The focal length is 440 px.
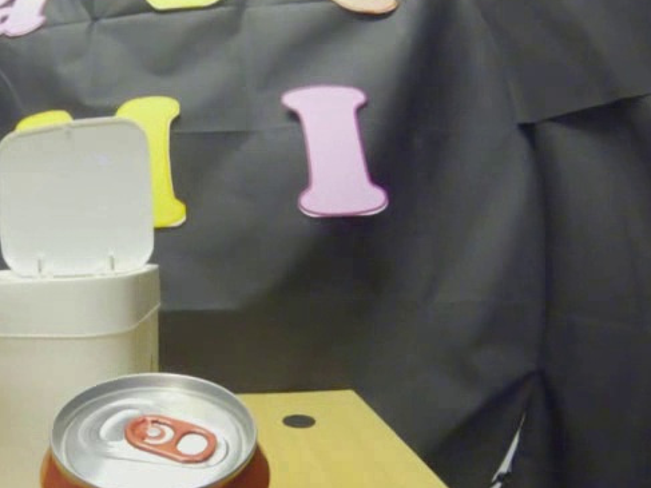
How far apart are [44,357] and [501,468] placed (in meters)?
1.008

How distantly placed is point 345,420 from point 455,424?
0.980 feet

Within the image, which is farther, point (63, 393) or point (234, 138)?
point (234, 138)

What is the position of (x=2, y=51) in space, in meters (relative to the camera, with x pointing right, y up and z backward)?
(-0.693, 0.603, -0.729)

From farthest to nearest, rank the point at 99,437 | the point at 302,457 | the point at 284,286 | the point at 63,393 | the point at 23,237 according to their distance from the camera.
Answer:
the point at 284,286, the point at 302,457, the point at 23,237, the point at 63,393, the point at 99,437

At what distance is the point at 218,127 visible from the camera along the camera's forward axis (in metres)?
0.788

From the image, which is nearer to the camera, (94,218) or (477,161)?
(94,218)

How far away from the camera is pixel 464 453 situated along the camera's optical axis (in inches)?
31.61

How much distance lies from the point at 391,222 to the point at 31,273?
2.003ft

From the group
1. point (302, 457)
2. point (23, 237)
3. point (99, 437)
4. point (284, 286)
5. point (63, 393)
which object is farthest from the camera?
point (284, 286)

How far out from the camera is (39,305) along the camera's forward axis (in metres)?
0.241

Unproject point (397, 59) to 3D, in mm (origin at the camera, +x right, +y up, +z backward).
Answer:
(192, 445, -829)

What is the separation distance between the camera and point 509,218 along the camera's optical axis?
32.67 inches

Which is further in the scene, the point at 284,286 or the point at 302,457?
the point at 284,286

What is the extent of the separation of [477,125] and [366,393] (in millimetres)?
668

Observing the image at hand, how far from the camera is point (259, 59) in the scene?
0.821m

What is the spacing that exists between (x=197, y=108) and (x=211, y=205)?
0.230m

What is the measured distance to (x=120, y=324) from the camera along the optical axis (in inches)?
10.77

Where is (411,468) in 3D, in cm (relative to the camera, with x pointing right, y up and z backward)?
(13.7, -31.3, -48.4)

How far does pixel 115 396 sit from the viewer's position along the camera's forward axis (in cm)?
9.8

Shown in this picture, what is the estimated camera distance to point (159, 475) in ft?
0.250

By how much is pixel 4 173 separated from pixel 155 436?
47.0 cm

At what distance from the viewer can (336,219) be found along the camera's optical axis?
78.2 centimetres
